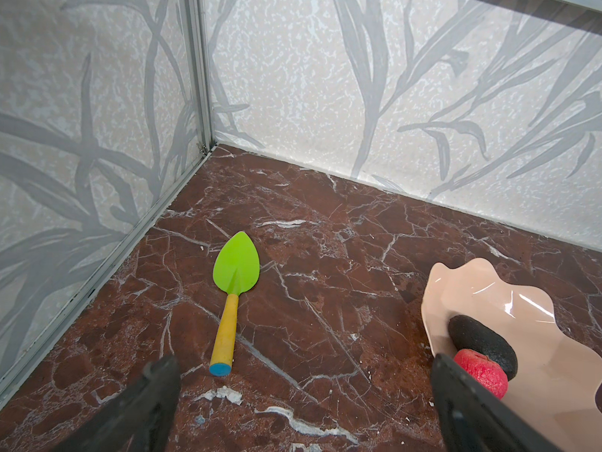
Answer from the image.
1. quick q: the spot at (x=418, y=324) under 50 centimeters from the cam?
Yep.
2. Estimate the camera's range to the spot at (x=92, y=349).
31.6 centimeters.
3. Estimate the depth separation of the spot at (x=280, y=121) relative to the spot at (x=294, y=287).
19.1 centimeters.
